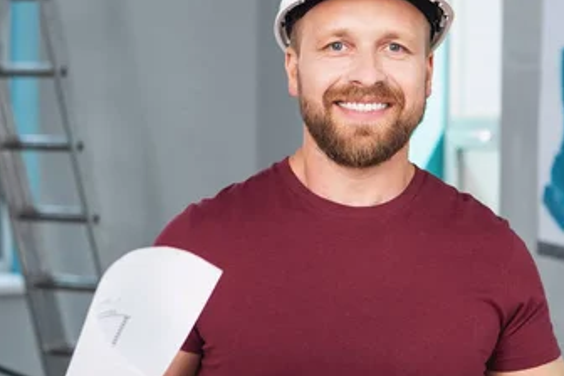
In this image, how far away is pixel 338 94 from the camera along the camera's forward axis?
1191mm

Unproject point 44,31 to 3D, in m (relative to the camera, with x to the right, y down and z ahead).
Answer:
(-0.70, -0.46, 3.94)

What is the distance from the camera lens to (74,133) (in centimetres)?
397

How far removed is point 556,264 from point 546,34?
0.49 m

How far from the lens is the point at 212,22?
4855 millimetres

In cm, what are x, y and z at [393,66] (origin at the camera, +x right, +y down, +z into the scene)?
(10, -11, 119)

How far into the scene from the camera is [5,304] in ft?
15.3

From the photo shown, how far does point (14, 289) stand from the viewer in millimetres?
4644

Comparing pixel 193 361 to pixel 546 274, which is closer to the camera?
pixel 193 361

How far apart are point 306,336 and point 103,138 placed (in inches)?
142

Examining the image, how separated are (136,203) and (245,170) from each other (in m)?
0.42

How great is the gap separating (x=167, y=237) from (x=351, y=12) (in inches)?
11.6

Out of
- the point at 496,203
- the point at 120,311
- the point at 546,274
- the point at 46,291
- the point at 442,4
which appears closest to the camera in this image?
the point at 120,311

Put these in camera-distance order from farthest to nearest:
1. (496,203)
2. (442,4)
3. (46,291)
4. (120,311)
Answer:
1. (46,291)
2. (496,203)
3. (442,4)
4. (120,311)

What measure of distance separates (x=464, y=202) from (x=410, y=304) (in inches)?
5.7

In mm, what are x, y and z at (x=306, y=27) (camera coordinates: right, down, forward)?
(22, -146, 1222)

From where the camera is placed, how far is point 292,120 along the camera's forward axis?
4273 millimetres

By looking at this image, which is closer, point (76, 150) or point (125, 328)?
point (125, 328)

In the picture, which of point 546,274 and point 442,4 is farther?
point 546,274

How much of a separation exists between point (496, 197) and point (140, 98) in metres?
1.71

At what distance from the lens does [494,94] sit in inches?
138

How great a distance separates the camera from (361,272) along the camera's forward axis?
4.06ft

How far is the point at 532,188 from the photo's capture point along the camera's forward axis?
9.64 ft
